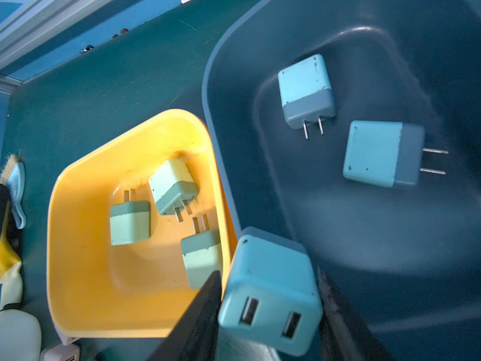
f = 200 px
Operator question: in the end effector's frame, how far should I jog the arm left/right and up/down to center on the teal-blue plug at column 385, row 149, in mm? Right by 76 millimetres; up by 39 millimetres.
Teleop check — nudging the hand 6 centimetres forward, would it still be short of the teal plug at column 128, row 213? Yes.
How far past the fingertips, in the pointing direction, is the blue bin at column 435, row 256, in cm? ~3.9 centimetres.
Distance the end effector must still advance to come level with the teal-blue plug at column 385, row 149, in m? ~0.067 metres.
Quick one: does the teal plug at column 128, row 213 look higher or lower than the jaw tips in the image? Higher.
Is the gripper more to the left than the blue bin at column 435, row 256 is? Yes.
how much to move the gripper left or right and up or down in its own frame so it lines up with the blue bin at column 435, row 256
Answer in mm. Right by 113 millimetres; down by 23 millimetres.
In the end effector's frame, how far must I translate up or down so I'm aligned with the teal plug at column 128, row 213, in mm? Down by 58 millimetres.
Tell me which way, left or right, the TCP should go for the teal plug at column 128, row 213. Left.
